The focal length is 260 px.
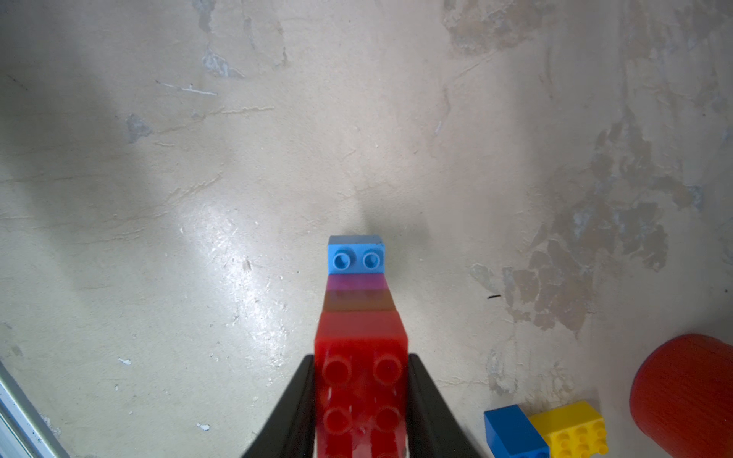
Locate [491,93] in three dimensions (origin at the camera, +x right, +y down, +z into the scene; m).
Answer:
(0.098, -0.094, 0.195)

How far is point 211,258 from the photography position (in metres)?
0.198

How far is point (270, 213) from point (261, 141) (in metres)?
0.049

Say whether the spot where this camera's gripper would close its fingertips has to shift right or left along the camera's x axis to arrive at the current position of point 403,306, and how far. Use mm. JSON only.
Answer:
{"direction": "right", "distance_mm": 34}

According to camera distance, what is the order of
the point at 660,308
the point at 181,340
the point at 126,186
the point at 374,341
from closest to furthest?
the point at 374,341, the point at 126,186, the point at 181,340, the point at 660,308

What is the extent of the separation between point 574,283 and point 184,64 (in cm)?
34.3

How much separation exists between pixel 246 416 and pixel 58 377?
5.80 inches

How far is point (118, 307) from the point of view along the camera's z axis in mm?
198

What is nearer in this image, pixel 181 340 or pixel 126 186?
pixel 126 186

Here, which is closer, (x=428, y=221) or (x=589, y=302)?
(x=428, y=221)

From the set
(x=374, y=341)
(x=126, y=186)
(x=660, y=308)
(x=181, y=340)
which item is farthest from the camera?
(x=660, y=308)

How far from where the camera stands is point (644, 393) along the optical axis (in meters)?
0.232

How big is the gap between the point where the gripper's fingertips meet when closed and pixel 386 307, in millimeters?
25

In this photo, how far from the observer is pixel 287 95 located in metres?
0.184

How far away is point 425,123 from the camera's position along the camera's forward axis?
19.5 cm

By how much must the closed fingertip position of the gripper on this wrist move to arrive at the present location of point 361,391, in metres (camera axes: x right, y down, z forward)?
(-0.001, -0.001, -0.013)

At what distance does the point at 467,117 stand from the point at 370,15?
0.098 m

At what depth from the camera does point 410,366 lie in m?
0.086

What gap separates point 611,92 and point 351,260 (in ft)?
0.787

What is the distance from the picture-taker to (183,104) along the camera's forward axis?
0.591 feet

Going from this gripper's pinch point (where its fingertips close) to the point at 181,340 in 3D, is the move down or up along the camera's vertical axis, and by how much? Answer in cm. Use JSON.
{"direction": "down", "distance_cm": 3.5}

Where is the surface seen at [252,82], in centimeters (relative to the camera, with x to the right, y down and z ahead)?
(-7.8, -9.5, 18.1)

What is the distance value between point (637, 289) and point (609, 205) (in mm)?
79

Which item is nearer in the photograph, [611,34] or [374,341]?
[374,341]

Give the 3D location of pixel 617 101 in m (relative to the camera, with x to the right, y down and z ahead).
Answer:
(0.202, -0.092, 0.203)

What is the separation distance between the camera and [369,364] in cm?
8.3

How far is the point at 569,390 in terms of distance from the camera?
0.780ft
